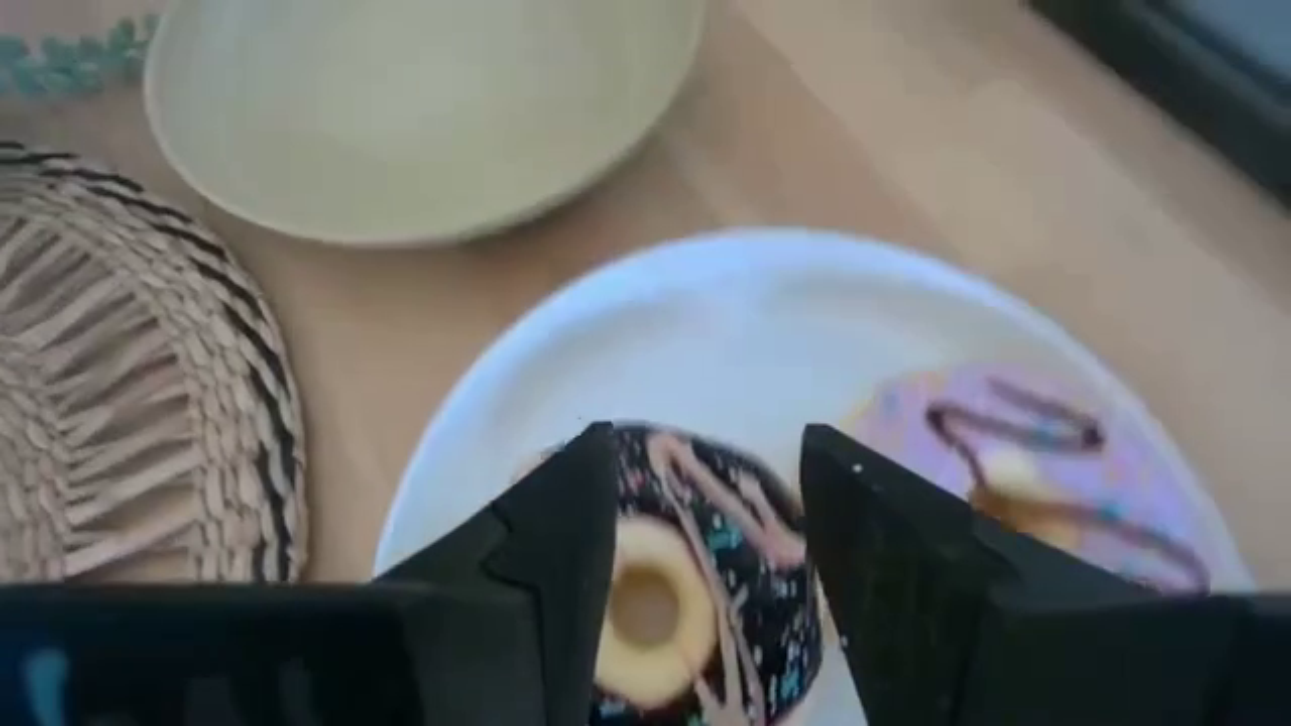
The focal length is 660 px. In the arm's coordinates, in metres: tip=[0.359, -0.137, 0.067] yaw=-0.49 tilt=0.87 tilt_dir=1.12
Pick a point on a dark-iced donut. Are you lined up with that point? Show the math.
Dark-iced donut: pixel (676, 545)
Spot straight below the gripper: (698, 533)
Error right in the image ≈ -0.006 m
Error up in the image ≈ -0.002 m
Image right, in the arm's axes = (cos(yaw), sin(yaw)) = (cos(-0.49), sin(-0.49)) = (0.882, -0.471)
Image up, in the arm's axes = (-sin(yaw), cos(yaw)) = (0.471, 0.882)
Move = error right · image right + error up · image up = -0.006 · (0.882, -0.471) + (-0.002) · (0.471, 0.882) = (-0.006, 0.001) m
Goal = tip + move = (0.359, -0.137) + (-0.006, 0.001) = (0.353, -0.136) m
Length of the move = √((-0.006)² + 0.001²) = 0.006 m
Lined up (within 0.02 m)? 0.006 < 0.02, so yes
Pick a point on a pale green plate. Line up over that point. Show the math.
Pale green plate: pixel (406, 101)
Spot straight below the gripper: (698, 533)
Error right in the image ≈ -0.103 m
Error up in the image ≈ 0.166 m
Image right, in the arm's axes = (cos(yaw), sin(yaw)) = (cos(-0.49), sin(-0.49)) = (0.882, -0.471)
Image up, in the arm's axes = (-sin(yaw), cos(yaw)) = (0.471, 0.882)
Move = error right · image right + error up · image up = -0.103 · (0.882, -0.471) + 0.166 · (0.471, 0.882) = (-0.013, 0.195) m
Goal = tip + move = (0.359, -0.137) + (-0.013, 0.195) = (0.346, 0.058) m
Length of the move = √((-0.013)² + 0.195²) = 0.195 m
Lined up before the move (within 0.02 m)? 0.195 ≥ 0.02, so no
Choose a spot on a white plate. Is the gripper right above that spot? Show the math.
White plate: pixel (807, 325)
Spot straight below the gripper: (698, 533)
Error right in the image ≈ 0.035 m
Error up in the image ≈ 0.066 m
Image right, in the arm's axes = (cos(yaw), sin(yaw)) = (cos(-0.49), sin(-0.49)) = (0.882, -0.471)
Image up, in the arm's axes = (-sin(yaw), cos(yaw)) = (0.471, 0.882)
Move = error right · image right + error up · image up = 0.035 · (0.882, -0.471) + 0.066 · (0.471, 0.882) = (0.062, 0.042) m
Goal = tip + move = (0.359, -0.137) + (0.062, 0.042) = (0.421, -0.095) m
Length of the move = √(0.062² + 0.042²) = 0.075 m
Lined up (within 0.02 m)? 0.075 ≥ 0.02, so no
